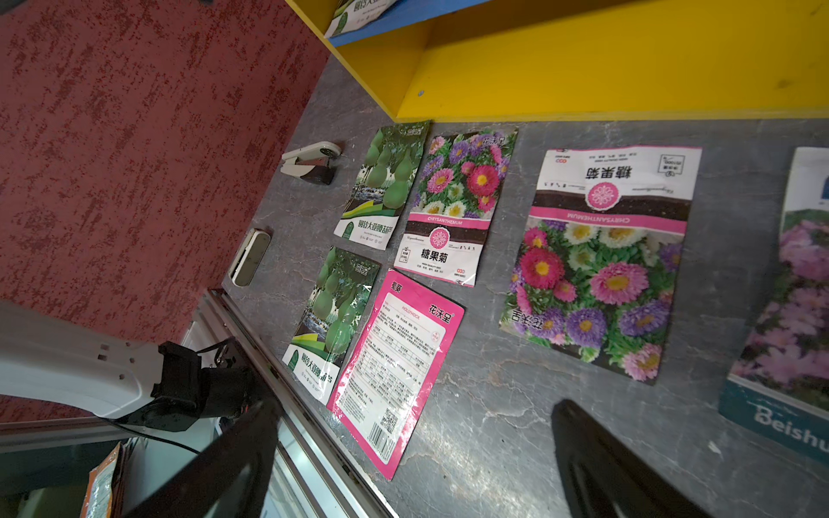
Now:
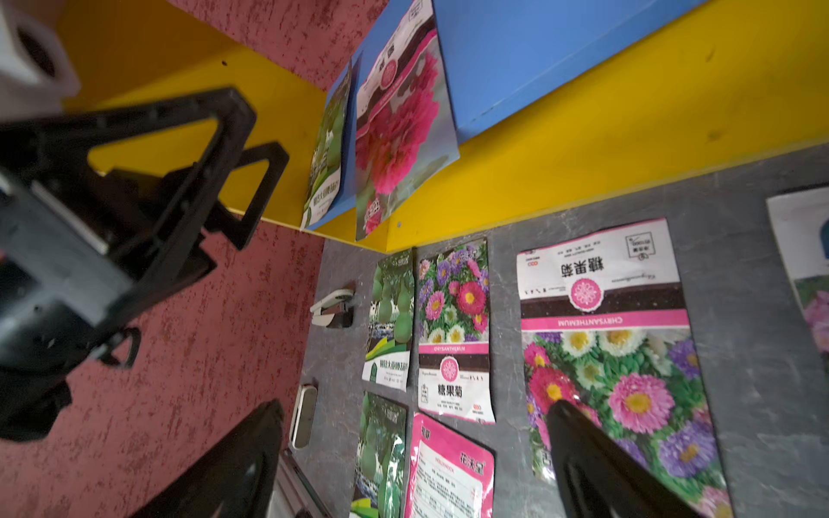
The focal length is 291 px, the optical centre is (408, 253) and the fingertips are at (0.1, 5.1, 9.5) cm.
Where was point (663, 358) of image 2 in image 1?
[653, 254]
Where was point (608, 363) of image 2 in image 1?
[602, 252]
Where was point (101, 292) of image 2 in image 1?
out of view
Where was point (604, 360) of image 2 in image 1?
[598, 249]
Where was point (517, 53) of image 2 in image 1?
out of view
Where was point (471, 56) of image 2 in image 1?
out of view
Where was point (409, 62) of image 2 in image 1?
out of view
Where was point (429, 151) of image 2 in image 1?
out of view
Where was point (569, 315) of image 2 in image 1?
[580, 210]
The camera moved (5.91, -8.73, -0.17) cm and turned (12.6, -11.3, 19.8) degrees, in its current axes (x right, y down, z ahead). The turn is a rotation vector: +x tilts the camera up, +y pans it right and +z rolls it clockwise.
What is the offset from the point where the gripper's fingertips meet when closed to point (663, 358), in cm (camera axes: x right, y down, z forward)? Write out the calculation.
Same point in image 1: (653, 254)
Lens distortion: small
With the camera's turn undone = (653, 254) rotated by (-12.6, 11.3, -19.8) degrees = (762, 212)
Parallax in y = 212 - 358 = -146 px
Pixels from centre = 212 - 253 = -41 px
Depth = (focal length * move down - pixels from centre * move ahead) / parallax = (291 * (-8.73) - (-41) * (-0.17)) / (-146) = (-2540.43 - 6.97) / (-146) = -2547.4 / (-146) = 17.4 cm
Right of the camera ≈ 15.3 cm
Down from the camera ≈ 6.0 cm
Offset = (right, down, depth) - fingertips = (15.3, 6.0, 17.4) - (0.1, 5.1, 9.5) = (15.2, 0.9, 7.9) cm
Would closing now pinch that exact spot? no
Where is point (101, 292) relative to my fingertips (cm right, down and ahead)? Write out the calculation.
Same point in image 1: out of view, so can't triangulate
Depth ≈ 10.6 cm
Right of the camera = (x - centre x) * depth / focal length = (101 - 408) * 10.6 / 291 = -11.2 cm
Down from the camera = (y - centre y) * depth / focal length = (292 - 253) * 10.6 / 291 = 1.4 cm
Offset = (right, down, depth) - fingertips = (-11.2, 1.4, 10.6) - (0.1, 5.1, 9.5) = (-11.3, -3.7, 1.1) cm
Would closing now pinch that exact spot? no
